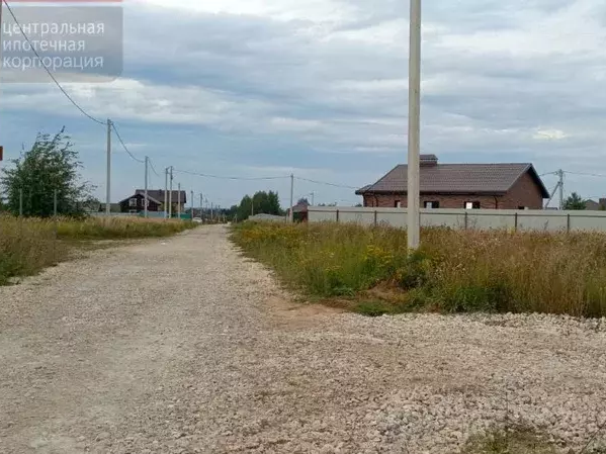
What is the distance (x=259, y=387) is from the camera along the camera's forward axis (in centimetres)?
628

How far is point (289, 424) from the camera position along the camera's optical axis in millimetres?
5236

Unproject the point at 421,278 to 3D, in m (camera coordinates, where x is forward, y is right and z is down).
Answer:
(11.77, 1.81, 0.79)

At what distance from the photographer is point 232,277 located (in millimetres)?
16036

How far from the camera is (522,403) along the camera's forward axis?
5583mm

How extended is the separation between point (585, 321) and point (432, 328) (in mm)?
2067

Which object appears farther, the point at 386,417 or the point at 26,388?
the point at 26,388

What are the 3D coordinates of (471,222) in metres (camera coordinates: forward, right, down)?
(27.97, 6.17, -0.15)

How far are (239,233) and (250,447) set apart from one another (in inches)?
1632

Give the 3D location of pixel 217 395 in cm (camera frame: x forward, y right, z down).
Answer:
(603, -65, 129)

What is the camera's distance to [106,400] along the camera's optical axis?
595 cm

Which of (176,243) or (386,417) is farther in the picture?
(176,243)

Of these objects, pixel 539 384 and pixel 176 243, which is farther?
pixel 176 243

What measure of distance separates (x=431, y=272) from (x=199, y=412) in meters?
6.58

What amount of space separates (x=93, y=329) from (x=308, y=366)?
3.31 metres

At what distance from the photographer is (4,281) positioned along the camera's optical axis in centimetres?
1410

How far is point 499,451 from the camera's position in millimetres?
4453

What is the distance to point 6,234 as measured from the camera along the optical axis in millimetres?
17854

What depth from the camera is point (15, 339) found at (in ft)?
28.2

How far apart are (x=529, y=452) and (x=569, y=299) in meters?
6.13

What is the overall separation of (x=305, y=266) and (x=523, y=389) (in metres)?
8.25

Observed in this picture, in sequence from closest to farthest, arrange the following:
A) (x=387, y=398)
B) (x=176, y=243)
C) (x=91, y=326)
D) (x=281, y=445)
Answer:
(x=281, y=445), (x=387, y=398), (x=91, y=326), (x=176, y=243)

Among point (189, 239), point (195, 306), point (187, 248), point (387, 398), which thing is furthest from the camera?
point (189, 239)
